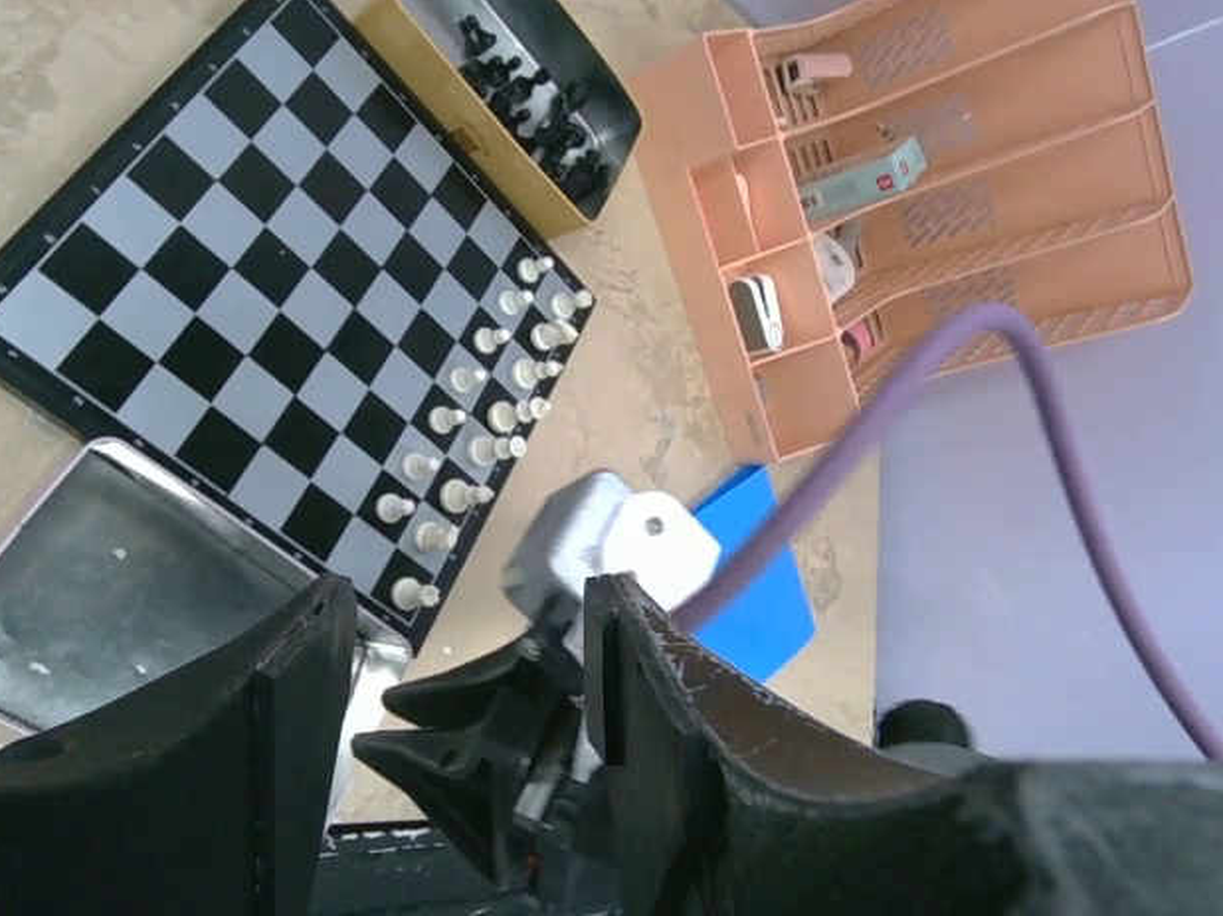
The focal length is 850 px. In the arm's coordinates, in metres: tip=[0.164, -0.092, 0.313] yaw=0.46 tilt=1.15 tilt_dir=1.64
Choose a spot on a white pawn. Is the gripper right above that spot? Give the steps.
White pawn: at (392, 505)
Spot straight below the gripper: (63, 592)
Gap right in the image ~ 0.157 m
Gap up in the image ~ 0.048 m
Image right, in the arm's axes = (cos(yaw), sin(yaw)) = (cos(0.46), sin(0.46)) = (0.896, 0.444)
Image up, in the arm's axes = (-sin(yaw), cos(yaw)) = (-0.444, 0.896)
Move = gap right * image right + gap up * image up = 0.157 * (0.896, 0.444) + 0.048 * (-0.444, 0.896) = (0.119, 0.113) m
Target = tip + move = (0.164, -0.092) + (0.119, 0.113) = (0.283, 0.021) m
Length of the move = sqrt(0.119**2 + 0.113**2) = 0.164 m
Lined up (within 0.02 m)? 0.164 >= 0.02, so no
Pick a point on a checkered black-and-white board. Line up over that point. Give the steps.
Checkered black-and-white board: at (230, 307)
Spot straight below the gripper: (63, 592)
Gap right in the image ~ 0.060 m
Gap up in the image ~ 0.141 m
Image right, in the arm's axes = (cos(yaw), sin(yaw)) = (cos(0.46), sin(0.46)) = (0.896, 0.444)
Image up, in the arm's axes = (-sin(yaw), cos(yaw)) = (-0.444, 0.896)
Move = gap right * image right + gap up * image up = 0.060 * (0.896, 0.444) + 0.141 * (-0.444, 0.896) = (-0.009, 0.153) m
Target = tip + move = (0.164, -0.092) + (-0.009, 0.153) = (0.155, 0.061) m
Length of the move = sqrt((-0.009)**2 + 0.153**2) = 0.153 m
Already lined up (within 0.02 m)? 0.153 >= 0.02, so no
